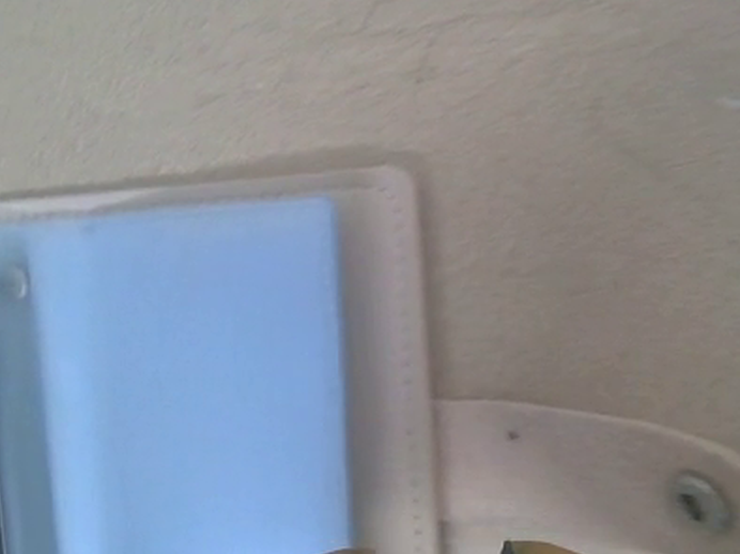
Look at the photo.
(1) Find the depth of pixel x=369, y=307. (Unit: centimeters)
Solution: It's 13 centimeters away.
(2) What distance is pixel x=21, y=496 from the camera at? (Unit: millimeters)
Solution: Around 148 millimeters.
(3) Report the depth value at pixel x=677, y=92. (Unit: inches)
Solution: About 5 inches.
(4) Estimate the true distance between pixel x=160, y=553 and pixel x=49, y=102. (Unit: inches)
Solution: It comes to 3 inches.
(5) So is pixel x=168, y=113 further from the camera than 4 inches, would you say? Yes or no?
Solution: Yes
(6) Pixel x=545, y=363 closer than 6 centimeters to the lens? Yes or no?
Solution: No
